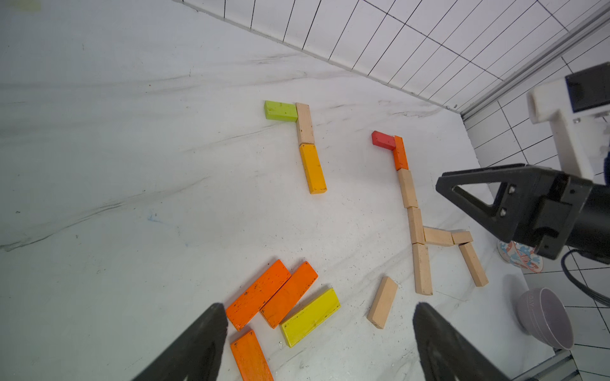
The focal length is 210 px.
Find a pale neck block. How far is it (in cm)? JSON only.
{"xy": [304, 123], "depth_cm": 41.8}
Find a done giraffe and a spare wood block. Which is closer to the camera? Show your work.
Done giraffe: pixel (416, 223), depth ~ 45.5 cm
Spare wood block: pixel (382, 302), depth ~ 35.5 cm
Compare the depths: 35.5 < 45.5
Closer: spare wood block
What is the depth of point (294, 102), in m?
0.446
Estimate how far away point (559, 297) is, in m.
0.571
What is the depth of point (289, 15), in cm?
47.7
